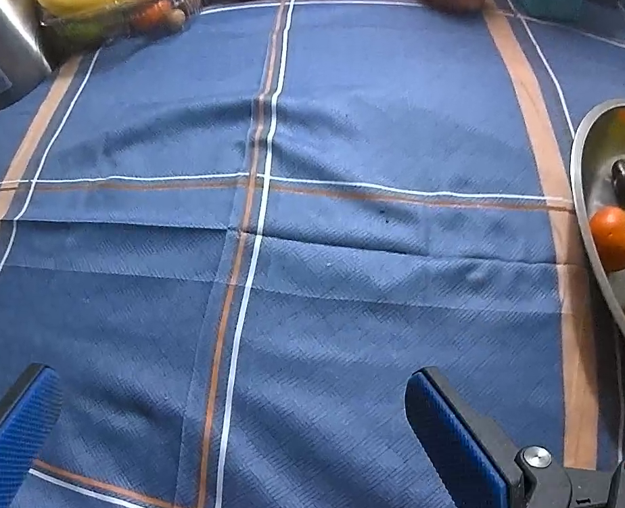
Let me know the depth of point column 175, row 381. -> Roughly 218 millimeters.
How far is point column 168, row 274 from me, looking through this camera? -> Roughly 247 millimeters.
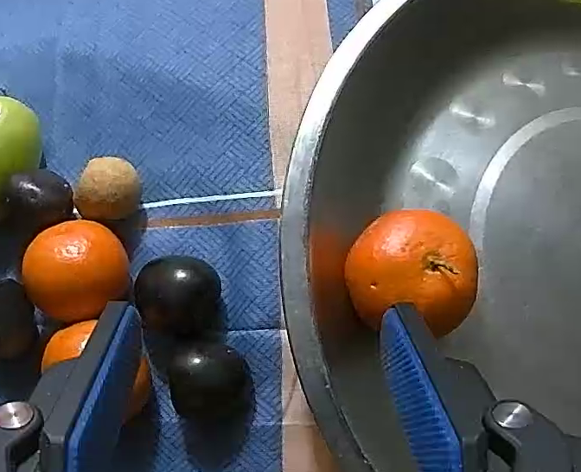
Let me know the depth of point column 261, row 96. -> Roughly 193 millimeters.
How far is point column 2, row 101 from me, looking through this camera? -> Roughly 175 millimeters.
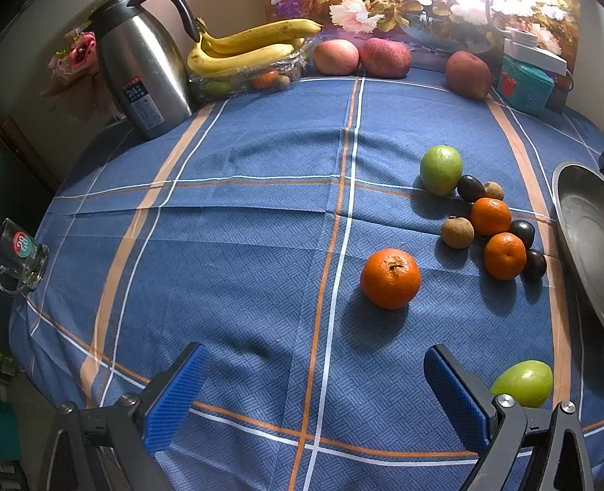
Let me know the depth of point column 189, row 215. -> Roughly 245 millimeters.
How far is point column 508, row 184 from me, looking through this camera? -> Roughly 201 millimeters.
